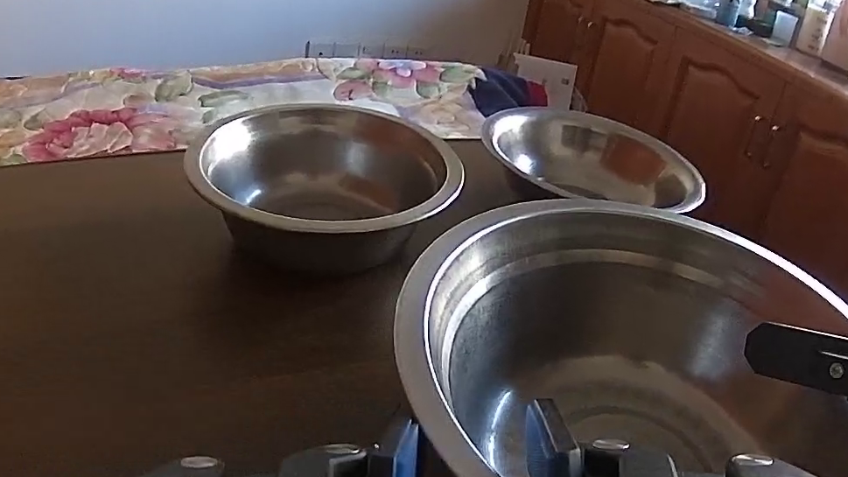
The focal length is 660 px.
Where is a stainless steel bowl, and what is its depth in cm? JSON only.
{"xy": [317, 187], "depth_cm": 34.4}
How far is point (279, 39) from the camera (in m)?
1.913
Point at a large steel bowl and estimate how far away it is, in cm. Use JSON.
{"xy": [555, 151], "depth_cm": 40.2}
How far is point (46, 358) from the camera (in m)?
0.210
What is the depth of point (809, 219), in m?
1.242
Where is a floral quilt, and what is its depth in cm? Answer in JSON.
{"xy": [93, 104], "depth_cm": 100.0}
